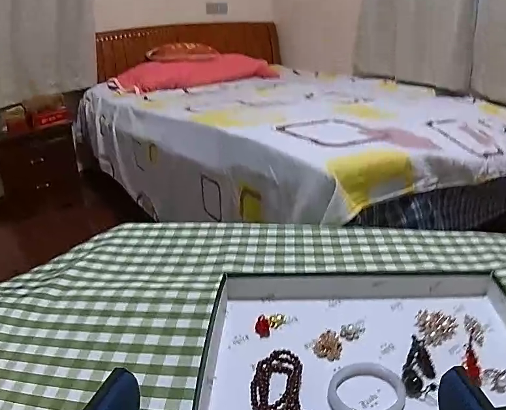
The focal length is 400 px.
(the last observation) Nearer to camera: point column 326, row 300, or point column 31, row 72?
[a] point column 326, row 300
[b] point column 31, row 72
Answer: a
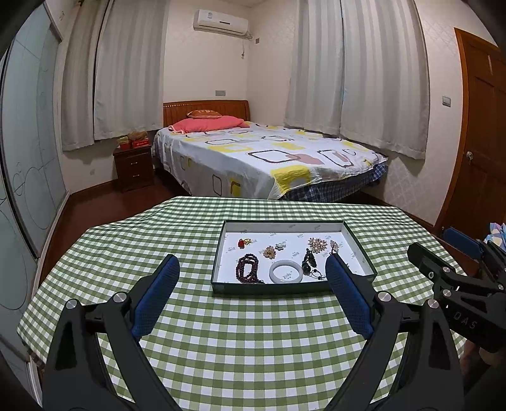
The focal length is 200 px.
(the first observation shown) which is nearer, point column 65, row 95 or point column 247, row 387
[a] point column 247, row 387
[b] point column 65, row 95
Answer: a
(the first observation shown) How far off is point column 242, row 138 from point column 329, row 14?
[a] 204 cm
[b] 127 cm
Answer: a
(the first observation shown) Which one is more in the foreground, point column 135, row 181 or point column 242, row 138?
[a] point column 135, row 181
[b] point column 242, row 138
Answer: b
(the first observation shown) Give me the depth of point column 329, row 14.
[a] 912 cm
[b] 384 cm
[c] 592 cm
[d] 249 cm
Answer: d
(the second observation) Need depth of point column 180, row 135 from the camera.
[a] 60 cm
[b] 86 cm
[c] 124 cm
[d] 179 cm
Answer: d
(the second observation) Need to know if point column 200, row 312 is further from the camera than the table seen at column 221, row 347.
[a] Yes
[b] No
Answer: a
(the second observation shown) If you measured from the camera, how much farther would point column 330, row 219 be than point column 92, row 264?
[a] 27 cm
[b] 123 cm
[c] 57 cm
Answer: a
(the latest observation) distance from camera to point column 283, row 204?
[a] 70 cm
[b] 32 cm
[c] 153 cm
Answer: a
